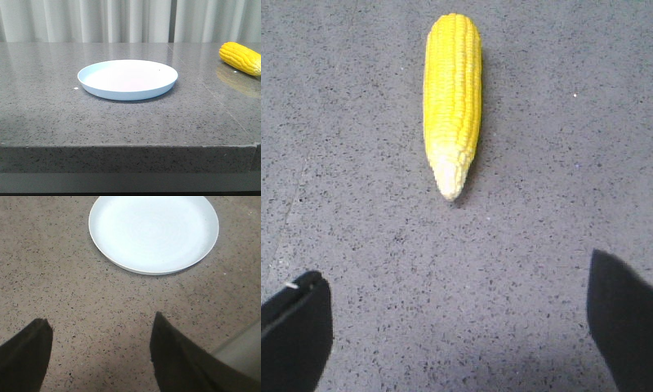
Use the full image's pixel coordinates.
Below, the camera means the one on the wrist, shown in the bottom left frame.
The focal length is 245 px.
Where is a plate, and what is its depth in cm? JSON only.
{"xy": [153, 224], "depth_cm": 37.1}
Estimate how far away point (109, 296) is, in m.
0.316
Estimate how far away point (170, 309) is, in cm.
30.2
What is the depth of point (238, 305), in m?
0.300
